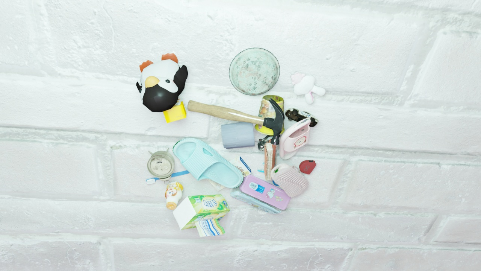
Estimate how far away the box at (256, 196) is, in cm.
132.5
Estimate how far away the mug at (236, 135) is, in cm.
115.6
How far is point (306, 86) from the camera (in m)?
1.060
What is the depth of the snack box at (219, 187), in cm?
126.6
